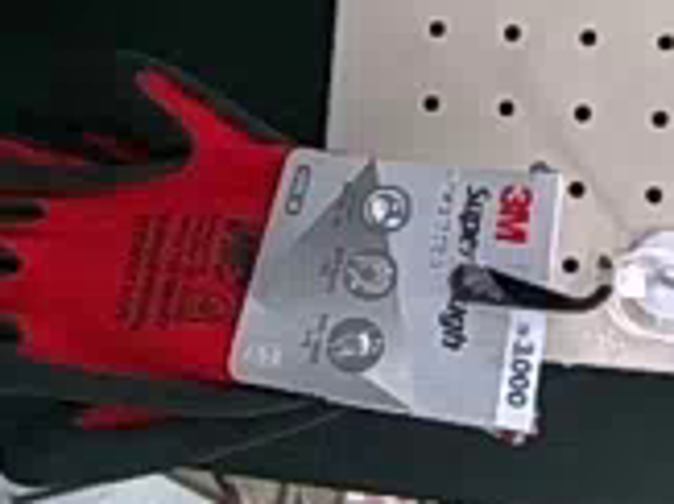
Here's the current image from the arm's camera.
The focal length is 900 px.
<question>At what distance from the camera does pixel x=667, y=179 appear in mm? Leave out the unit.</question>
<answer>329</answer>
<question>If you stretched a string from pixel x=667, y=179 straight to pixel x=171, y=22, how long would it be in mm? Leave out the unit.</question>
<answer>235</answer>
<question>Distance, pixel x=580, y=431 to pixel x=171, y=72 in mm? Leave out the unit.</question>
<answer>235</answer>
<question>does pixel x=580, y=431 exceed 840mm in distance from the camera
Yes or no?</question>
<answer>No.</answer>
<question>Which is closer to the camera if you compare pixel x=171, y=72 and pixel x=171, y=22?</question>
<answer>pixel x=171, y=72</answer>
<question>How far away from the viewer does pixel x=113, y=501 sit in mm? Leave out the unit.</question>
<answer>2725</answer>
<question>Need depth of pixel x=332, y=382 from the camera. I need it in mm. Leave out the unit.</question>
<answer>252</answer>
